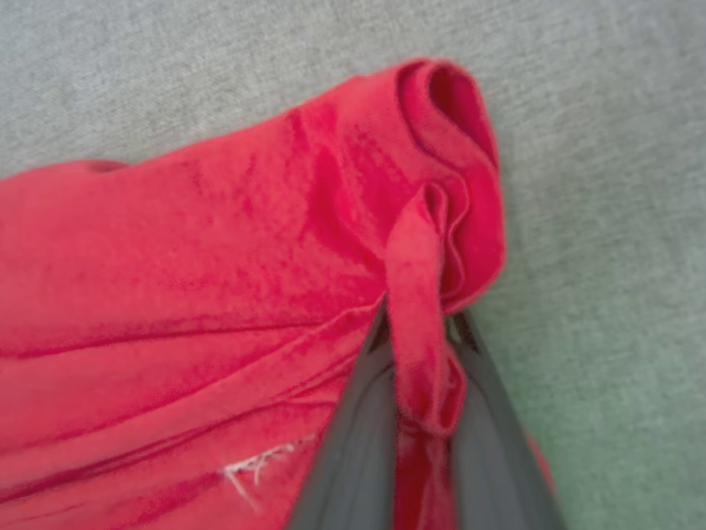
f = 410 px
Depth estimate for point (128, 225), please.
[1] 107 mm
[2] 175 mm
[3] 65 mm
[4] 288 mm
1
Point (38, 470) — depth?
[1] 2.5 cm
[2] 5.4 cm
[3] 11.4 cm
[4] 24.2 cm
3
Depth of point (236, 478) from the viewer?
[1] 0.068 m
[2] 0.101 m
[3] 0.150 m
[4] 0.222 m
2
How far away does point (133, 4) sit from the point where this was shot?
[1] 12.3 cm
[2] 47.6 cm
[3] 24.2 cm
1
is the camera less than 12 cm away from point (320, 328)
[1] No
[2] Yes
2
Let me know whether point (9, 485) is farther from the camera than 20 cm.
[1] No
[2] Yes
1
